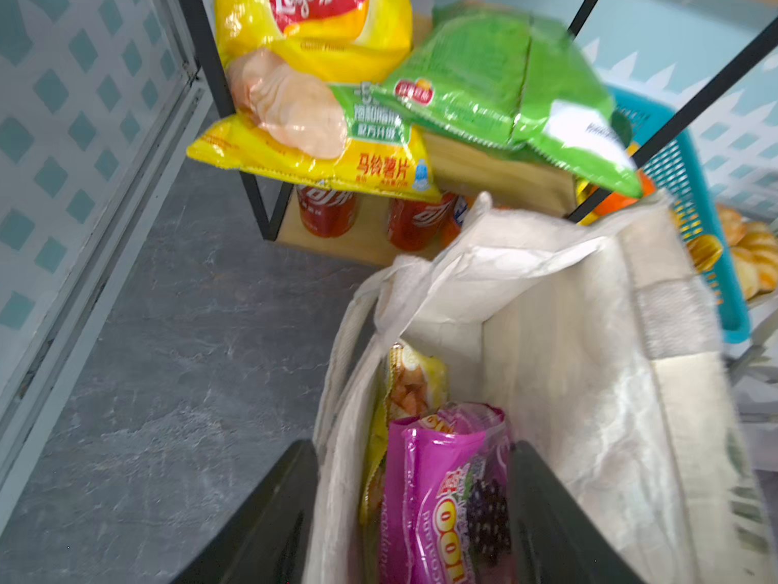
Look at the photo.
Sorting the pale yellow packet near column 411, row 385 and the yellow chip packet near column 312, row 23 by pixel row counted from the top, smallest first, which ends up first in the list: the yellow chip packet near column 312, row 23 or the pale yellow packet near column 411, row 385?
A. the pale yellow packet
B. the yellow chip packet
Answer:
B.
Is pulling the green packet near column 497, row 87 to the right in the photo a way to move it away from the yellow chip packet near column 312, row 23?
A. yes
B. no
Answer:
A.
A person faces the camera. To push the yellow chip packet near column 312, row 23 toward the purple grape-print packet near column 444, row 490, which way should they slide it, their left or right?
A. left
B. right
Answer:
A.
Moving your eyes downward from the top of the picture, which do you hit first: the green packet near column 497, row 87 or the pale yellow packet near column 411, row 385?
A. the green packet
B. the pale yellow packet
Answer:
A.
